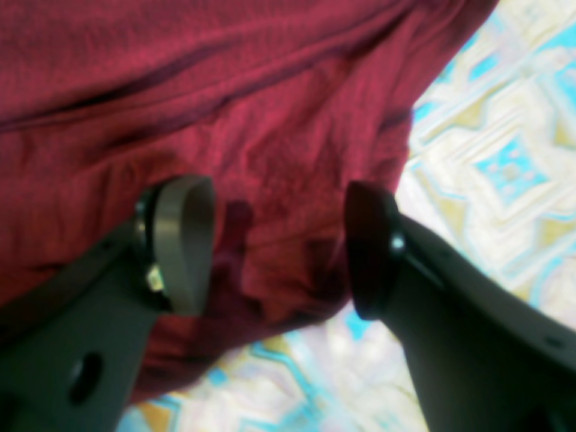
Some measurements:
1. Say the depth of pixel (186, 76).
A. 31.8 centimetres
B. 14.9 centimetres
B
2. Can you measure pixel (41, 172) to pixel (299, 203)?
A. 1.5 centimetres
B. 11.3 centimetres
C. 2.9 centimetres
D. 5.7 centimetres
B
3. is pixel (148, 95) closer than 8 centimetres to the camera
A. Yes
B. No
B
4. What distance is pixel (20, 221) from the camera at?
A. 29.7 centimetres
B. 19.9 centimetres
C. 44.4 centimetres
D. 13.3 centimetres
D
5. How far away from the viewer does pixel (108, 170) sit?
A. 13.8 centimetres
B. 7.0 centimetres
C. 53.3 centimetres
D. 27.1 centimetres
A
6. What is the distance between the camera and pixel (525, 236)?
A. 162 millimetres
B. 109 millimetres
A
